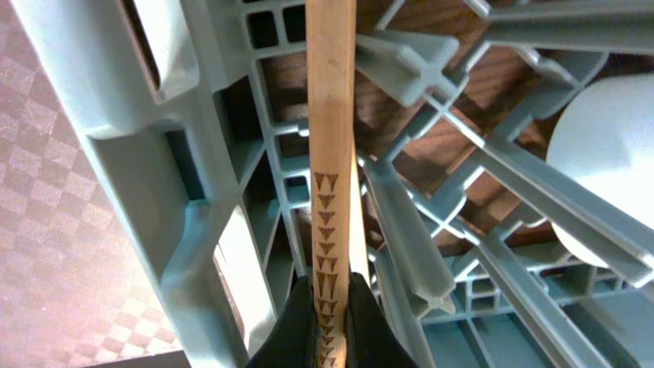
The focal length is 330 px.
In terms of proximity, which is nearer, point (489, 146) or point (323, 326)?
point (323, 326)

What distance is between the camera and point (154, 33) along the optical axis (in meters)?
0.071

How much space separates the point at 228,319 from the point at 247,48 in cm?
9.4

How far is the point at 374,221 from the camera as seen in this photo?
0.564 ft

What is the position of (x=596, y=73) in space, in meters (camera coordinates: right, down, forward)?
(0.105, -0.042, 0.126)

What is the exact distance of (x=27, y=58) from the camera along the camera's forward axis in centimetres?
13.5

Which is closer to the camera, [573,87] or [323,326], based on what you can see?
[323,326]

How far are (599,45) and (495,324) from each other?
16.6cm

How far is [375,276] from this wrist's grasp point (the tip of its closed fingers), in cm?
8.0

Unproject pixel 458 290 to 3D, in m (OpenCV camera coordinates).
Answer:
(0.077, 0.062, 0.189)

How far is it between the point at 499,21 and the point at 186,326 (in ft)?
0.460

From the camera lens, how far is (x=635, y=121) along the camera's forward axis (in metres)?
0.103

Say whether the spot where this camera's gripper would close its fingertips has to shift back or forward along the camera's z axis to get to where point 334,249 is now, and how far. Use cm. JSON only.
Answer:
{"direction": "back", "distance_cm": 2.0}

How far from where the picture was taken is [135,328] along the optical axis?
0.200 meters

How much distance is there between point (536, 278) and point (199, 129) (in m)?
0.184

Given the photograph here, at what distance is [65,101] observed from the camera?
49mm

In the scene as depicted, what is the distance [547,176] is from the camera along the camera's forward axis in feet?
0.370

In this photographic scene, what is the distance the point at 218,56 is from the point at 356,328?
7.8 cm

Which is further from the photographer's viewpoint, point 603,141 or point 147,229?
point 603,141

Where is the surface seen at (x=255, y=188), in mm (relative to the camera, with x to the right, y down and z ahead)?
(-32, 3, 156)

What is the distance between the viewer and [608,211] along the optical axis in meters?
0.092

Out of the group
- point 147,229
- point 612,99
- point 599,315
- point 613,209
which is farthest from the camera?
point 599,315

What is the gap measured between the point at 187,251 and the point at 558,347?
133mm

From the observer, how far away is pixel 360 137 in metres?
0.154

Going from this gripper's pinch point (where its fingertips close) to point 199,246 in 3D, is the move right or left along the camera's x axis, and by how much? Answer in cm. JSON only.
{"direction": "left", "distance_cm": 2.7}

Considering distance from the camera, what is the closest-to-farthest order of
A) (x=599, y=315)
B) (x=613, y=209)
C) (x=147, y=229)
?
(x=147, y=229)
(x=613, y=209)
(x=599, y=315)

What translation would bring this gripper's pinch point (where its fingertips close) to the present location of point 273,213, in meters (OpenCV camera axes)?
(-0.023, -0.021, 0.056)
